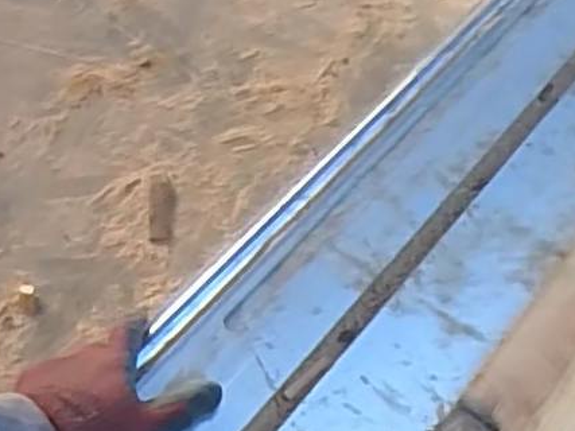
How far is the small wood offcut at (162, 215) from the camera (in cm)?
175.0
